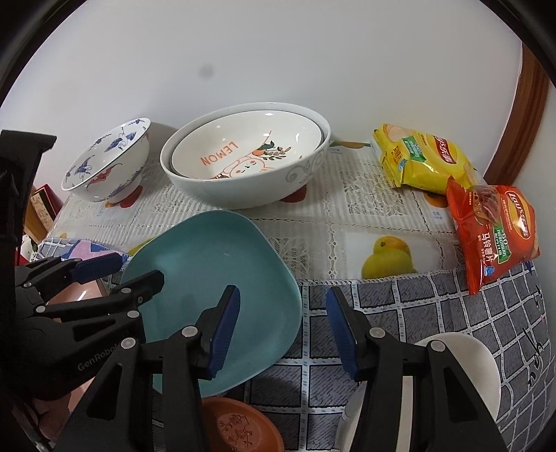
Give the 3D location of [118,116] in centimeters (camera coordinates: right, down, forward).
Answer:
(-31.5, -23.0, 27.1)

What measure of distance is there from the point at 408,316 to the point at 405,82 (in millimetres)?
332

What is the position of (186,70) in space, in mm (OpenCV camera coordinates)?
(-148, -257, 230)

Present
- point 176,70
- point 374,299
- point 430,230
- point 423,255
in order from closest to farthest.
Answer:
point 374,299, point 423,255, point 430,230, point 176,70

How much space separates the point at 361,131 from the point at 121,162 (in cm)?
36.3

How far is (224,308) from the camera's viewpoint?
0.091 m

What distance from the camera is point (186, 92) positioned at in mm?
260

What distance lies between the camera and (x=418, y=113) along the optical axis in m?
0.267

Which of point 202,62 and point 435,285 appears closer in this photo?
point 435,285

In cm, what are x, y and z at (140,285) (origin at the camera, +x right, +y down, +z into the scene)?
(-10.1, 3.5, 12.5)

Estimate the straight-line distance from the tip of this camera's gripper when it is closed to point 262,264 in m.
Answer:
0.047

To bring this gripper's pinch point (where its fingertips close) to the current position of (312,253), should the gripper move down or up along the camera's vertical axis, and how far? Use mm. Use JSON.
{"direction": "up", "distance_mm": 21}

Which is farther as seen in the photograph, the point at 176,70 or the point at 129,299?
the point at 176,70

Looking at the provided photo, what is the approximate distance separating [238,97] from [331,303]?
0.316 m

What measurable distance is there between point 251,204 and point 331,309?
0.129 meters

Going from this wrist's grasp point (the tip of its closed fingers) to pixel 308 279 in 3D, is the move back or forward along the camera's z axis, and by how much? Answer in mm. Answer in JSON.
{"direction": "forward", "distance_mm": 51}

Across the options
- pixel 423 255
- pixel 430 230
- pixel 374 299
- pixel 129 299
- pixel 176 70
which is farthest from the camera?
pixel 176 70

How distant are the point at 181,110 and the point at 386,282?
380 millimetres

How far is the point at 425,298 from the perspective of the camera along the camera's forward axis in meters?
0.157

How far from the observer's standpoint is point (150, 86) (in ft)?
0.789

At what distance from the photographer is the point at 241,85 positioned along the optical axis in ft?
0.855

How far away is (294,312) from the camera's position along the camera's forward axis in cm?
14.4

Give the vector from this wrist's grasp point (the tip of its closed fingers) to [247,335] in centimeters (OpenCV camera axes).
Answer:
(-2.8, 3.9, 2.2)

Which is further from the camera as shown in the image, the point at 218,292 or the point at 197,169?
the point at 197,169

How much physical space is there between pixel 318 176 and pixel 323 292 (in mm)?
156

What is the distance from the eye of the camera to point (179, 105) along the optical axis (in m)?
0.276

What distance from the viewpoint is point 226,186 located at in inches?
6.54
